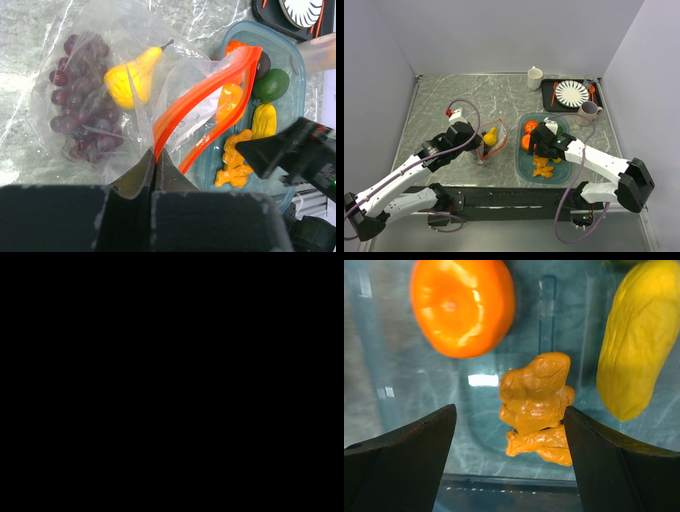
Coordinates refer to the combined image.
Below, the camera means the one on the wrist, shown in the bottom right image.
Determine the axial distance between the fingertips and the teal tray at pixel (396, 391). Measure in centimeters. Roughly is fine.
7

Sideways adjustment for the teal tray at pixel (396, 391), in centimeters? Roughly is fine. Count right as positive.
-14

